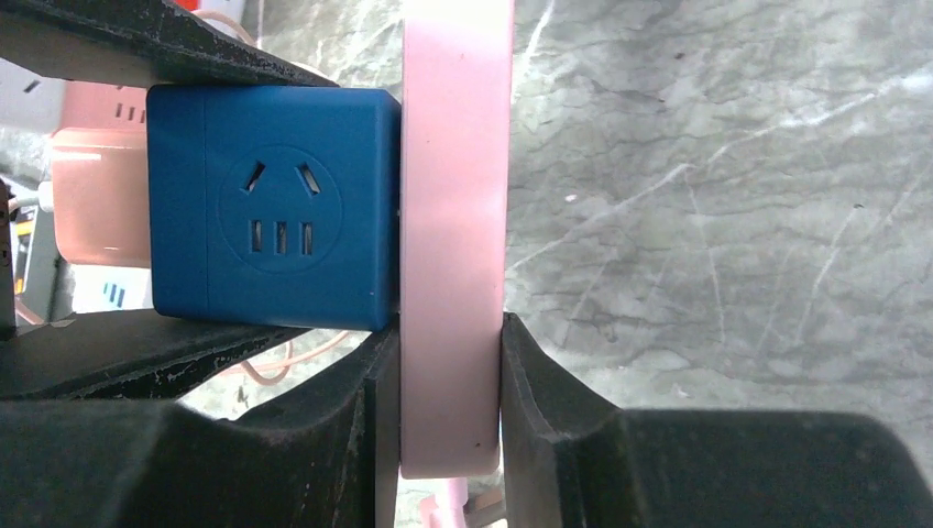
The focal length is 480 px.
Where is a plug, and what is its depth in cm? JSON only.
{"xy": [273, 156], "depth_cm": 10.9}
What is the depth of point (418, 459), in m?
0.125
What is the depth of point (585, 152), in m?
0.202
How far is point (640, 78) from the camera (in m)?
0.192
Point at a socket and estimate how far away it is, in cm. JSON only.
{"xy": [30, 92], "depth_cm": 22.9}
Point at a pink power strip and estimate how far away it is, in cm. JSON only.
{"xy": [458, 32], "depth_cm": 11.2}
